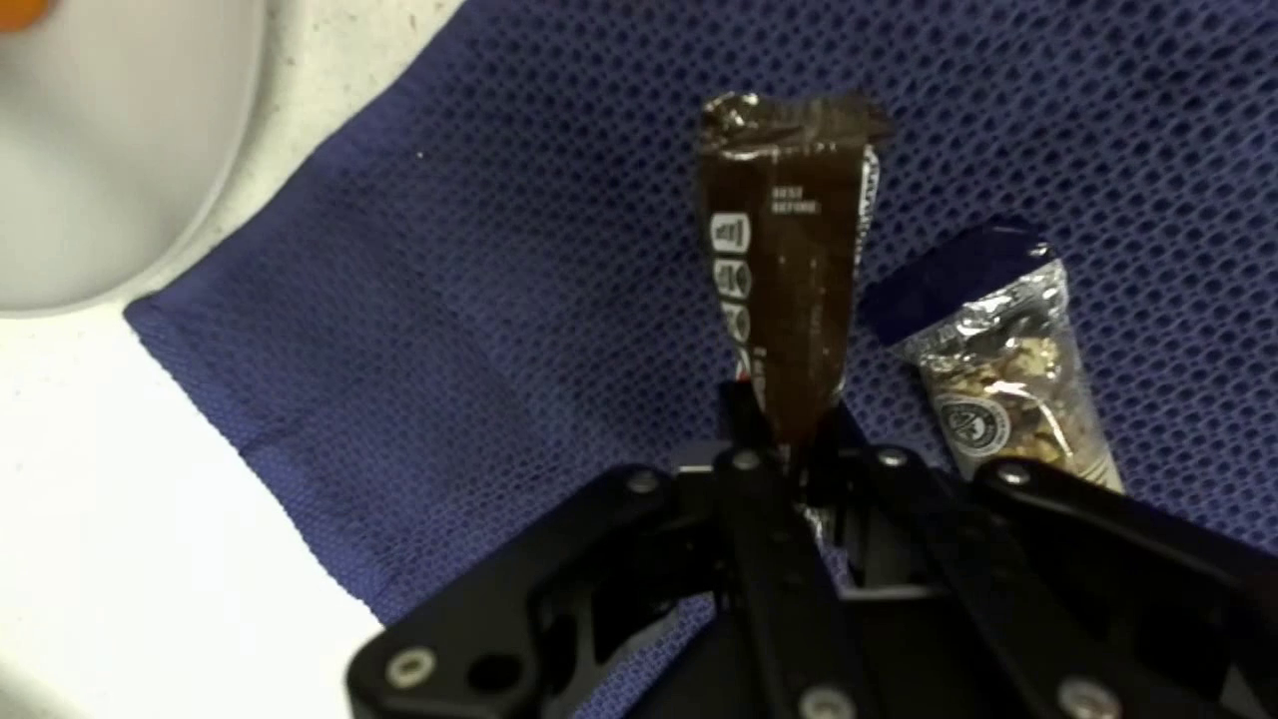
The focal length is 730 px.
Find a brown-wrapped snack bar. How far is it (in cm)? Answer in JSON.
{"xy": [787, 151], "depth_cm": 12.1}
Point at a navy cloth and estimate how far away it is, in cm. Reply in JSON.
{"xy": [441, 341], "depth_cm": 22.5}
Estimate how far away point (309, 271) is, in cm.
22.3
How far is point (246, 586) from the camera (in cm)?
30.3
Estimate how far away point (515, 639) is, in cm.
8.7
